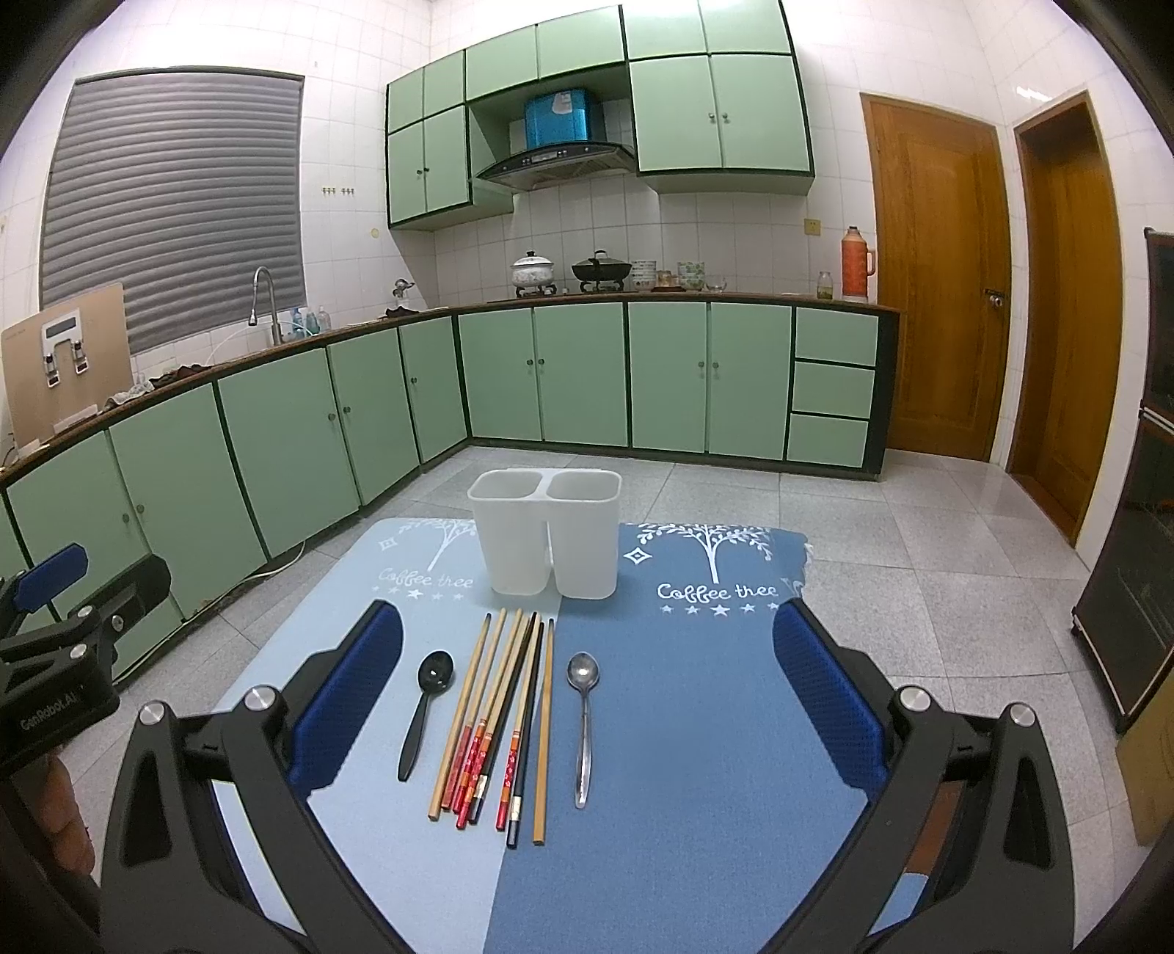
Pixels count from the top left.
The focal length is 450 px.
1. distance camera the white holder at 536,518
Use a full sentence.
From where the picture was taken, the white holder at 536,518 is about 0.441 m away.
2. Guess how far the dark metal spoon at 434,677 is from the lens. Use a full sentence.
From where the picture was taken, the dark metal spoon at 434,677 is about 0.360 m away.
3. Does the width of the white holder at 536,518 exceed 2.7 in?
Yes
